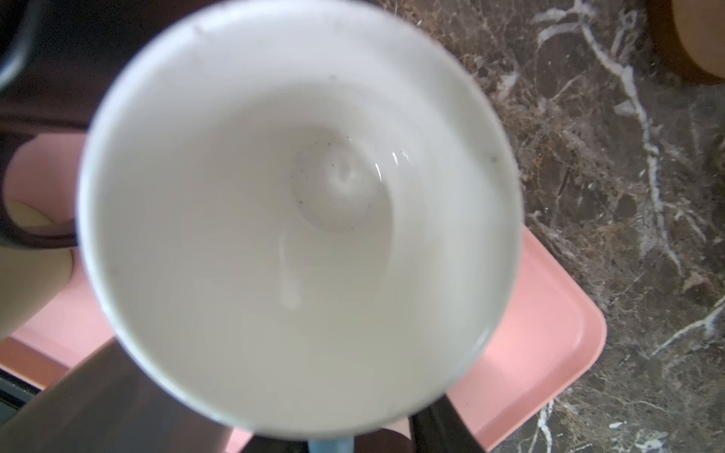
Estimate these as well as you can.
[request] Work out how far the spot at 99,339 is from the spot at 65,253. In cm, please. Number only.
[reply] 5.8
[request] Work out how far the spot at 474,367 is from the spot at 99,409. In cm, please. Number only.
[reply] 20.6
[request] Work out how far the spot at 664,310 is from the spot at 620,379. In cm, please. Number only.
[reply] 6.2
